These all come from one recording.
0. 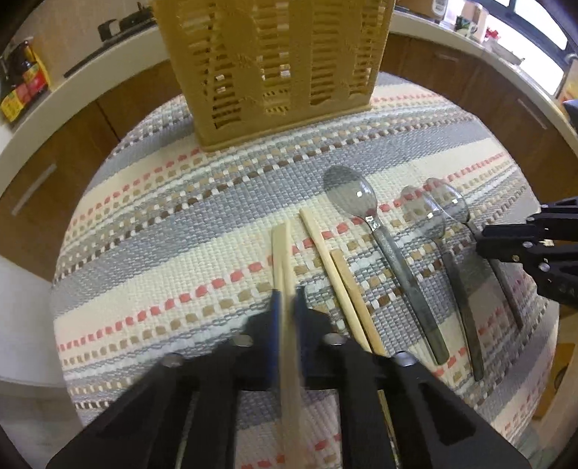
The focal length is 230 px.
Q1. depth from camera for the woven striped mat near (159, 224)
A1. approximately 16.0 cm

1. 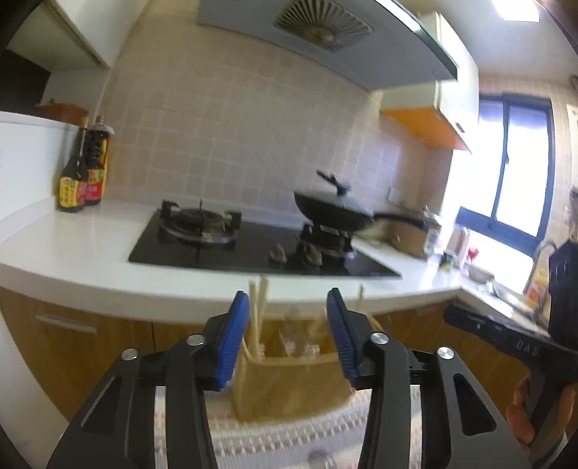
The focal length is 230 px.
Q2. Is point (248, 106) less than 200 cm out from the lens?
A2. yes

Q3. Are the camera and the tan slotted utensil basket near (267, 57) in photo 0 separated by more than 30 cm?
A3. no

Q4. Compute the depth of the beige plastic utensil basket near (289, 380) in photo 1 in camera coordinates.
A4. approximately 20.7 cm

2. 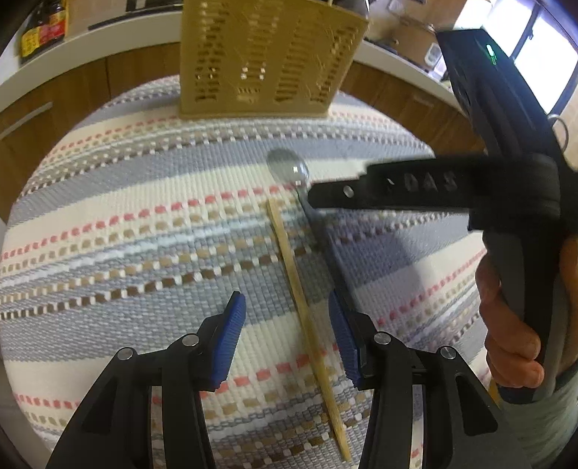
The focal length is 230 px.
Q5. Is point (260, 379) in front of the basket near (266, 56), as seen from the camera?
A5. yes

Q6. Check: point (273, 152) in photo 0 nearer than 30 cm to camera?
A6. yes

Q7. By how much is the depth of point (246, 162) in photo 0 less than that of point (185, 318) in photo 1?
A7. 12.4 cm

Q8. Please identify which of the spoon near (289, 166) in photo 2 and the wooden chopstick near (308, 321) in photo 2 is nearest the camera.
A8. the wooden chopstick

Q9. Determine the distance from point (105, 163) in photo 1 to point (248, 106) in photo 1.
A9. approximately 57.5 cm

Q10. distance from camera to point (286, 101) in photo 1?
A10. approximately 83.4 cm

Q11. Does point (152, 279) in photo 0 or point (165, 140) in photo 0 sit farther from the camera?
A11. point (165, 140) in photo 0

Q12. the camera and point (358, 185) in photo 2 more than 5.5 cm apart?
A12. yes

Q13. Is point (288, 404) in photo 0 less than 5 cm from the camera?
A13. no

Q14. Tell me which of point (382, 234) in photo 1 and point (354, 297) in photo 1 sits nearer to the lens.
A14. point (354, 297) in photo 1

